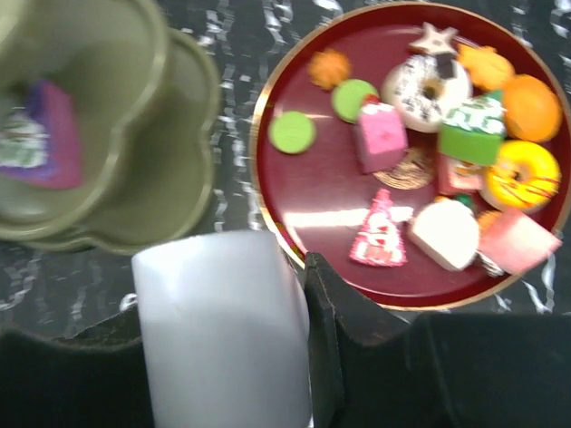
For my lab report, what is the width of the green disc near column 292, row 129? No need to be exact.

5 cm.

